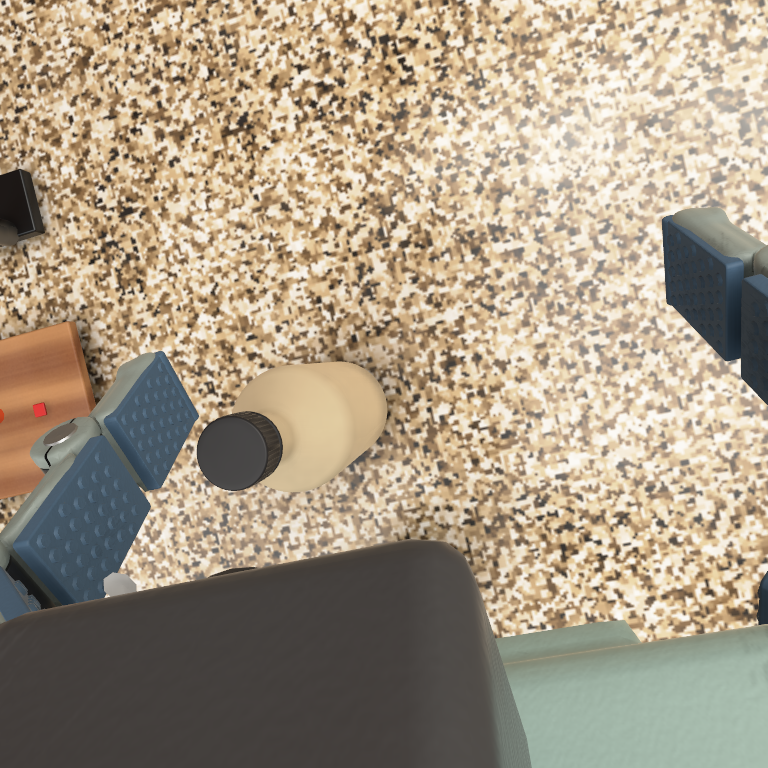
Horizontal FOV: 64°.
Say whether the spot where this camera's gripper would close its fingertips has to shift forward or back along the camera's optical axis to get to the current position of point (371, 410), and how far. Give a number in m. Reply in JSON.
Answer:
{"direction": "forward", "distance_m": 0.210}

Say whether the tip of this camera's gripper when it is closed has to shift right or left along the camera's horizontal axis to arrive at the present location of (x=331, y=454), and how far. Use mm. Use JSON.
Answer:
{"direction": "left", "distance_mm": 34}

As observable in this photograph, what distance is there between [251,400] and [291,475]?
0.143ft

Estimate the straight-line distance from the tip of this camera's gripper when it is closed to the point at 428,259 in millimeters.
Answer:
275

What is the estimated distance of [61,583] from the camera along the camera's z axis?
0.121m

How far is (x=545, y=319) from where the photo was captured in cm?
42.5

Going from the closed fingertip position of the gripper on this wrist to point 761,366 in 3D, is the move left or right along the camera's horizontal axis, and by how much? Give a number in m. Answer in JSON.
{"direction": "right", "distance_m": 0.067}

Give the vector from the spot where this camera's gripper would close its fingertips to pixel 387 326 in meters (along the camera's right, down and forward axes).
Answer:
(-0.004, -0.025, 0.272)

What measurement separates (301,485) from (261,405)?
5.0 centimetres

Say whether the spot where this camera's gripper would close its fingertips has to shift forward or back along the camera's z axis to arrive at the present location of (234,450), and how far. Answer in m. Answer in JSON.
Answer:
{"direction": "forward", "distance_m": 0.083}

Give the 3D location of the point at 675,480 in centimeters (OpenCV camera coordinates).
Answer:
(19.8, 6.6, 41.7)

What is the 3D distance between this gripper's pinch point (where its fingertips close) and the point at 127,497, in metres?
0.084

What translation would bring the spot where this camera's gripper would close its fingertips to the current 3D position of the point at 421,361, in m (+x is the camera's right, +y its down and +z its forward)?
(0.021, 0.000, 0.269)

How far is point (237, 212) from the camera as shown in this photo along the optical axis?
457mm

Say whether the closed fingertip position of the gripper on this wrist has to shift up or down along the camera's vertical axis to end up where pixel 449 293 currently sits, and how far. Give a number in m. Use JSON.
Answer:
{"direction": "up", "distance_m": 0.048}

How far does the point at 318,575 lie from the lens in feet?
0.110

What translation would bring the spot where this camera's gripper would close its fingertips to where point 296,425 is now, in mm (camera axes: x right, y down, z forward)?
(-49, 37, 129)

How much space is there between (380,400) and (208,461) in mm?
178

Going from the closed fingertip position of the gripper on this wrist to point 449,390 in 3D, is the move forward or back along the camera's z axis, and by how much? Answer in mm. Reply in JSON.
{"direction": "forward", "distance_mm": 267}

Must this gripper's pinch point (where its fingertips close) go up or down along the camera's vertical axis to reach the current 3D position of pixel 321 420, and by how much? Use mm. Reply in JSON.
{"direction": "down", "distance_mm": 35}
